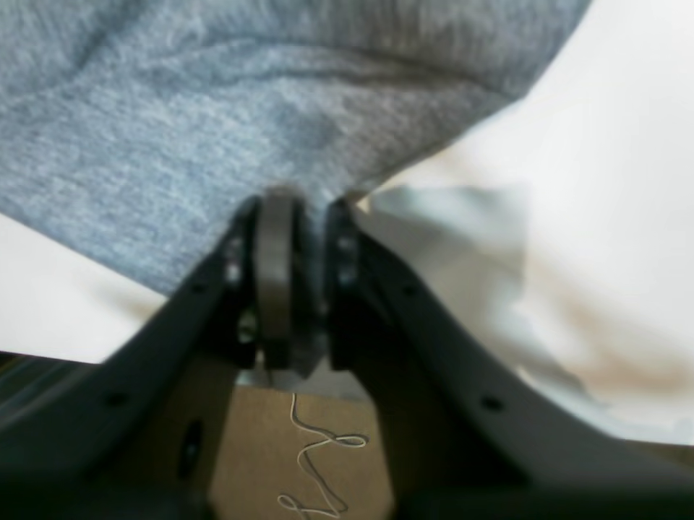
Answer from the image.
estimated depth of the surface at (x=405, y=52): 98 millimeters
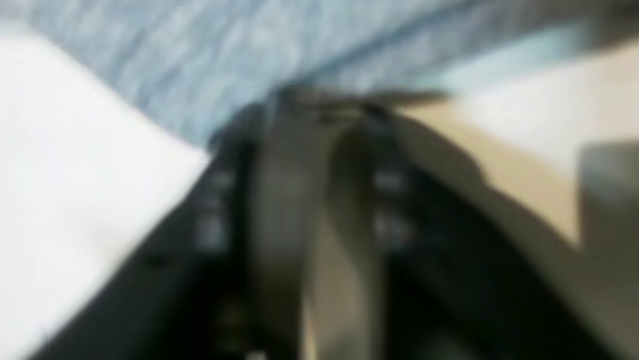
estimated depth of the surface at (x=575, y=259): 99 millimeters
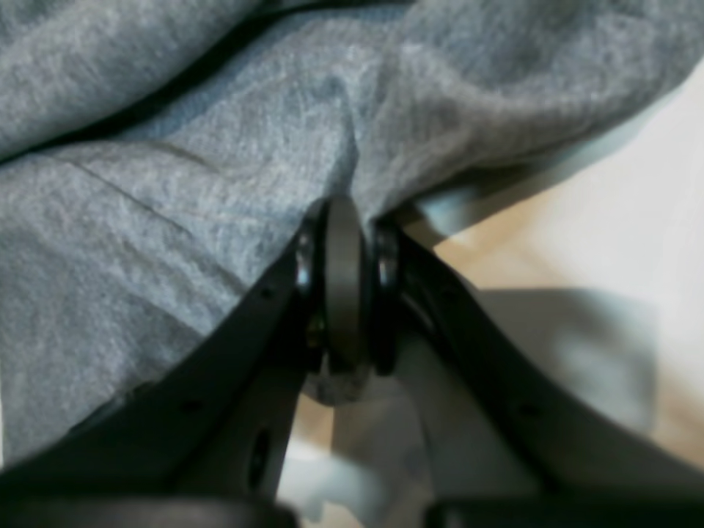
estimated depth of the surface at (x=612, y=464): 48 millimeters
